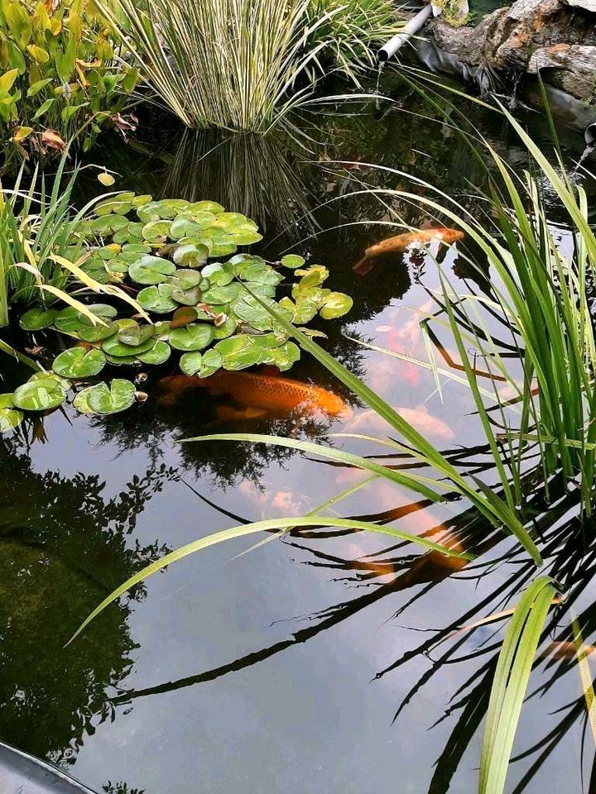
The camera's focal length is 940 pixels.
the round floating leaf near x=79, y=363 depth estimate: 192 cm
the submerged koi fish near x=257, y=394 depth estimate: 188 cm
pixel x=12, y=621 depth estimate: 153 cm
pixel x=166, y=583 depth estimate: 159 cm
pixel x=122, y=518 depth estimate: 168 cm
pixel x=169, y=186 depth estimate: 270 cm
